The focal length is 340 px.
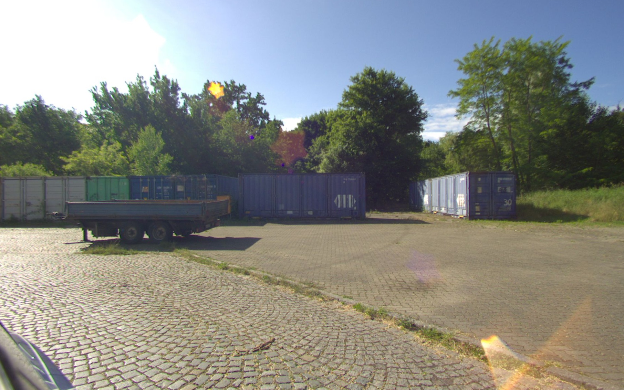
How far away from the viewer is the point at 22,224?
19.2 m

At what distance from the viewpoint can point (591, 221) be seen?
52.3 ft

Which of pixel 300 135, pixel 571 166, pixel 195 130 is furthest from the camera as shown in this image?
pixel 300 135

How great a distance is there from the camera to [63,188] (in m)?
19.2

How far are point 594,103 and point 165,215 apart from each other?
40.0 metres

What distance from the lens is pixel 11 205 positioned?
19.4m

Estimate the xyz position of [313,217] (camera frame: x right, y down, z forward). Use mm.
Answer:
(71, 1183, 19131)

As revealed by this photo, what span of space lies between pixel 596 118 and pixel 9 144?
5754 cm

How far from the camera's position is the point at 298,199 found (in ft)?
62.9

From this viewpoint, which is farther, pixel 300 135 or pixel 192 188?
pixel 300 135

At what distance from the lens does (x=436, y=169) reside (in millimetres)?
46317

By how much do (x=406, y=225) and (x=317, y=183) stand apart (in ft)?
18.0

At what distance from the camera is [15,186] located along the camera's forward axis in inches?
763

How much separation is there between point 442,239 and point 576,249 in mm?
3500

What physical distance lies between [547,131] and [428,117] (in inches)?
462

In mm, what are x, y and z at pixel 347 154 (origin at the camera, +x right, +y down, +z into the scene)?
(3384, -3782, 32800)

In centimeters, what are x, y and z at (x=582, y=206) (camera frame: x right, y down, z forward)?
(1378, 56, 1748)

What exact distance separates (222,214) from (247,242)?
1.89 meters

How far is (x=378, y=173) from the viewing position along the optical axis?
109 feet

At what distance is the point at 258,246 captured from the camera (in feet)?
36.1

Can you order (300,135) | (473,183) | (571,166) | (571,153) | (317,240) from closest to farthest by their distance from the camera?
(317,240) → (473,183) → (571,153) → (571,166) → (300,135)

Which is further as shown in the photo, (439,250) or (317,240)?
(317,240)

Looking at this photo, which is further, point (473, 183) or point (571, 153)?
point (571, 153)
